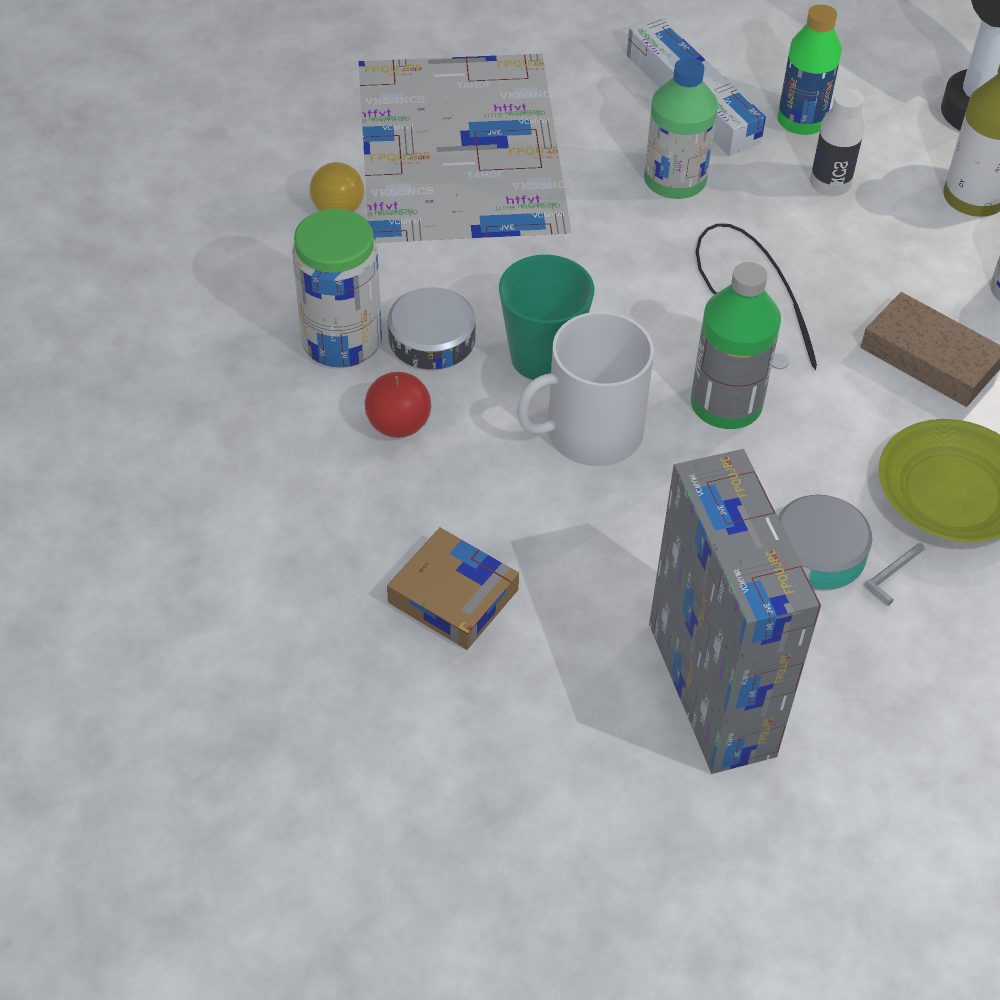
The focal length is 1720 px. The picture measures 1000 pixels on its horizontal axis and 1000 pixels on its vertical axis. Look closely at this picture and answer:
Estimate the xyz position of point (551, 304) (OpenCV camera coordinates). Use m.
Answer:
(0.050, -0.189, 1.667)

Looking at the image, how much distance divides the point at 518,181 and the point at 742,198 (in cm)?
23.8

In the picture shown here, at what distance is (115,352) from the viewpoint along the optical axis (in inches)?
65.88

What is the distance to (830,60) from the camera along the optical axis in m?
1.814

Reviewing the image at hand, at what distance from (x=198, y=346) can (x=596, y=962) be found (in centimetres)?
72.7

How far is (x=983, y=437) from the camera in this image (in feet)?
5.252

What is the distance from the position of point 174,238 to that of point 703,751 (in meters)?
0.781

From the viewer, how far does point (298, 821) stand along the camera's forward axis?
4.486 ft

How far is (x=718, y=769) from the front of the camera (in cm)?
139.6

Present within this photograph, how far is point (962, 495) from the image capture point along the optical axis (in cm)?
157.7

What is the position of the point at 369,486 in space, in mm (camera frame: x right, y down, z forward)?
(-120, -12, 1577)

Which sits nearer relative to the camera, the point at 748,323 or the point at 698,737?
the point at 698,737

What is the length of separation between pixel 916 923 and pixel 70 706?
70.2 centimetres

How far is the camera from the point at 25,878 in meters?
1.333

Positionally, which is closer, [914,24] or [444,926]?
[444,926]

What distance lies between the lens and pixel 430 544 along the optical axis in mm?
1503

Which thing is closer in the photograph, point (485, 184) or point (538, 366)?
point (538, 366)
